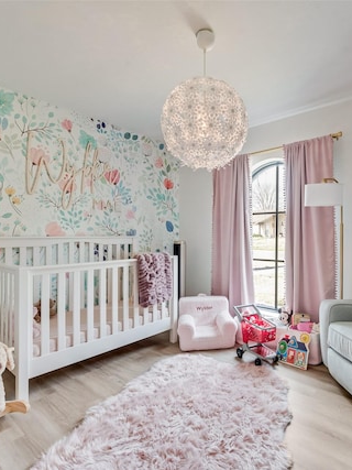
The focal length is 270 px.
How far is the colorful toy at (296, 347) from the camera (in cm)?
229.7
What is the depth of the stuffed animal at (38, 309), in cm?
238.6
